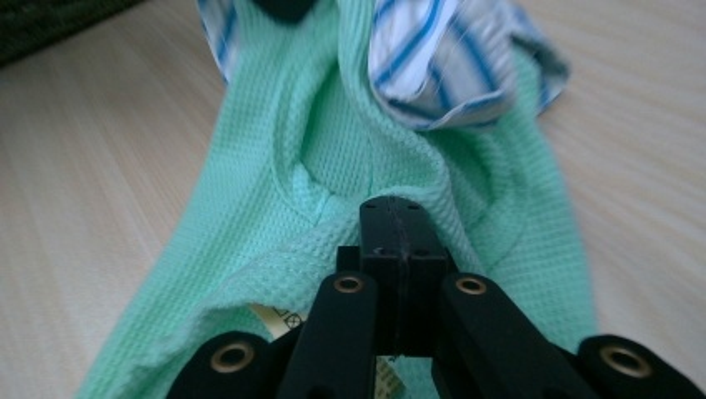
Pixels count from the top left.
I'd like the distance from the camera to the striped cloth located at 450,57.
Roughly 9.2 cm
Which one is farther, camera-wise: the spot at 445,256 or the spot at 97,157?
The spot at 97,157
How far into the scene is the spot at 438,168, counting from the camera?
Roughly 10.2 cm
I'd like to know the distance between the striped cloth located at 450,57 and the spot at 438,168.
Roughly 2.9 cm
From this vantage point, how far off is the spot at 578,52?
Roughly 17.7 cm
